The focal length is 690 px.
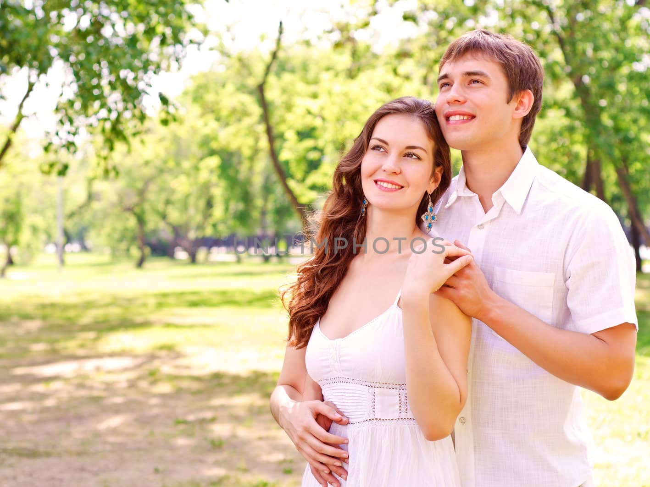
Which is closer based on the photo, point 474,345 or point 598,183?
point 474,345

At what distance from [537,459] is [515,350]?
1.28 feet

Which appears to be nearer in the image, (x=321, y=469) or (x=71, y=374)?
(x=321, y=469)

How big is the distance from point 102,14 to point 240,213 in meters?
34.0

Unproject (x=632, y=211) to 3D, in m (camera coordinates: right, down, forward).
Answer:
(7.54, -0.79, 16.90)

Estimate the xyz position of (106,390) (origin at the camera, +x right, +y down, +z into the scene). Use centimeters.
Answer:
(-315, 212, 1006)

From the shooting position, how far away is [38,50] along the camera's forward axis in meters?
9.04

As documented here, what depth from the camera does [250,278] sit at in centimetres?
3573

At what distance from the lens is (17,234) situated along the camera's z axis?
40519 mm

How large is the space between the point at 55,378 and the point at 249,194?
33.5m

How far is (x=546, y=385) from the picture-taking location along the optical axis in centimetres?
242

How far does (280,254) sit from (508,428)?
237 inches

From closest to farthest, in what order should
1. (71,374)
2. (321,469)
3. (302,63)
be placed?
(321,469) → (71,374) → (302,63)

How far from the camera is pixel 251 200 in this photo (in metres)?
44.3

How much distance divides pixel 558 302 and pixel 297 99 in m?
19.0

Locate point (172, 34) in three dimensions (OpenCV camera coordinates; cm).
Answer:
(-215, -295, 984)

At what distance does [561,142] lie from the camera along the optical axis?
55.2 feet

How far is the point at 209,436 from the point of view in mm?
7700

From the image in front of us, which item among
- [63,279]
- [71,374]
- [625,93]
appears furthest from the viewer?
[63,279]

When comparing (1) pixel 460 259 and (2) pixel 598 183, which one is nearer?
(1) pixel 460 259

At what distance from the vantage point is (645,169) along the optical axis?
2362 centimetres

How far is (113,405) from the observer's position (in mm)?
9216

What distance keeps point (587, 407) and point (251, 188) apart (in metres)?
37.2
